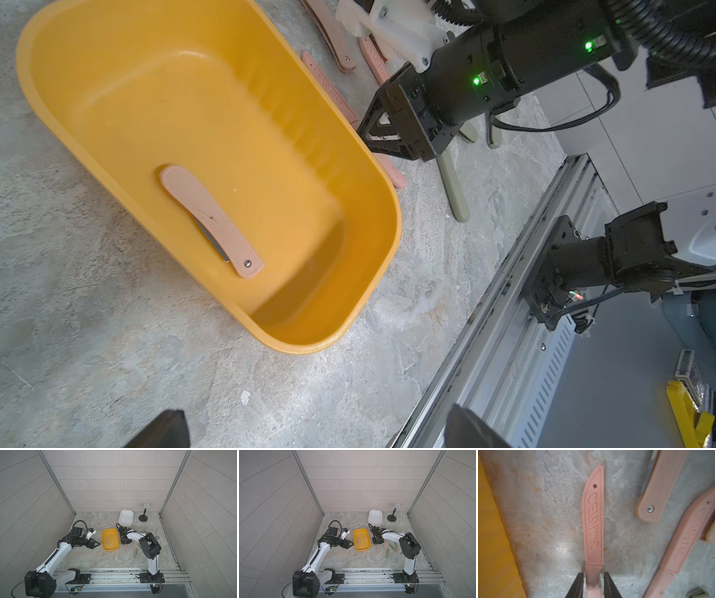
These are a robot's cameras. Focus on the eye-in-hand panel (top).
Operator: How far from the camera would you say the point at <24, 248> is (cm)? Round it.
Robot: 17
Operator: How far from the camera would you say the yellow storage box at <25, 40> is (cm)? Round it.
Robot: 14
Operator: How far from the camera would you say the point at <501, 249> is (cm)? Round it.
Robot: 46
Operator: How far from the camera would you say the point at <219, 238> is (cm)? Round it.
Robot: 23
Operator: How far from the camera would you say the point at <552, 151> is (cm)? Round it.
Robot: 63
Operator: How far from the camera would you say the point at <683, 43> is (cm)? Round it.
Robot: 18
